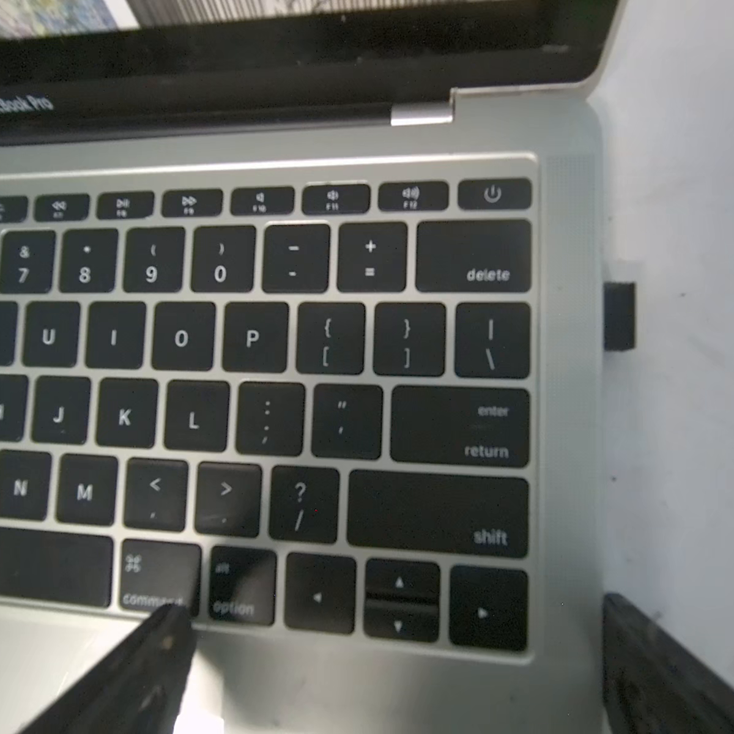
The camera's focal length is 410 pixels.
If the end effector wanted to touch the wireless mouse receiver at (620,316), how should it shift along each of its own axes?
Move the gripper 5.7 centimetres right, 5.7 centimetres up and 3.2 centimetres forward.

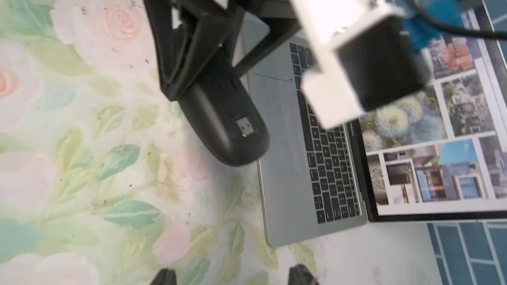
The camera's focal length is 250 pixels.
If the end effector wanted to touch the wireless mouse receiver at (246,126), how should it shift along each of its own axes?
Move the gripper 1.4 centimetres right, 0.8 centimetres up and 10.9 centimetres forward.

